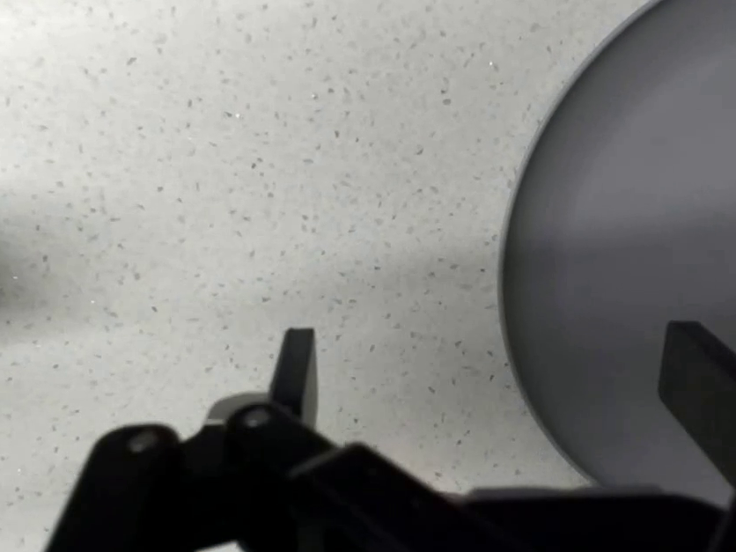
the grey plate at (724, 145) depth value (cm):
28
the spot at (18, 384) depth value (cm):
30
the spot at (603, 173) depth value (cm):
28
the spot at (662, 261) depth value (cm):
29
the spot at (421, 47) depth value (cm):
27
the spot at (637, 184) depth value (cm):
28
